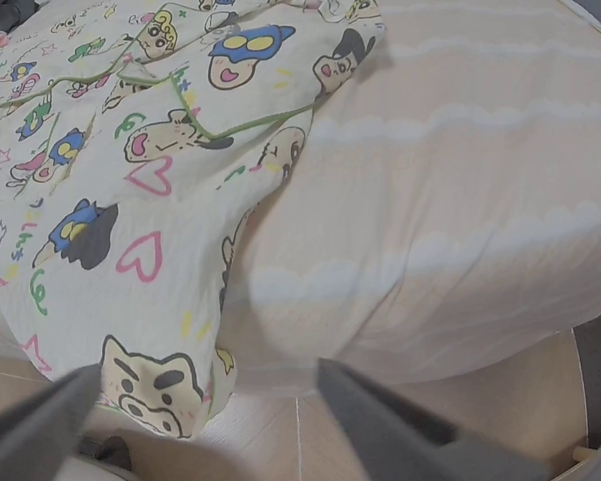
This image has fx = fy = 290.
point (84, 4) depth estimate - 33.1 centimeters
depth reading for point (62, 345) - 10.0 centimeters
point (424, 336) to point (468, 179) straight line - 9.7 centimeters
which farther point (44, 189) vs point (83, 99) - point (83, 99)
